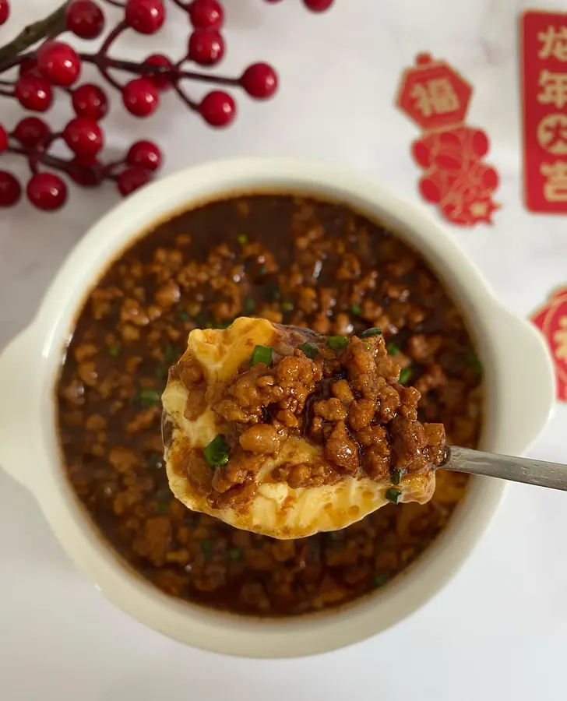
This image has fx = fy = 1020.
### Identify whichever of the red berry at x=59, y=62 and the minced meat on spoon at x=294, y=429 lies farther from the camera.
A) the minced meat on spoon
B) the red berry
B) the red berry

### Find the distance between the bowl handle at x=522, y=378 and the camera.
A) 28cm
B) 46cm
A) 28cm

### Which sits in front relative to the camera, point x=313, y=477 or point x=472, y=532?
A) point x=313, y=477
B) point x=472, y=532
A) point x=313, y=477

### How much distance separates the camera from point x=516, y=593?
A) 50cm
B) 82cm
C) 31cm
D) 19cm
C) 31cm

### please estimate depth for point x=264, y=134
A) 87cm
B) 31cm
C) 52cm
B) 31cm

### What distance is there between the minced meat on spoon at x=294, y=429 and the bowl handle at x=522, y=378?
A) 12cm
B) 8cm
B) 8cm

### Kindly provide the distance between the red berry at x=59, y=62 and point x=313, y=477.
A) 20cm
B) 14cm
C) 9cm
B) 14cm

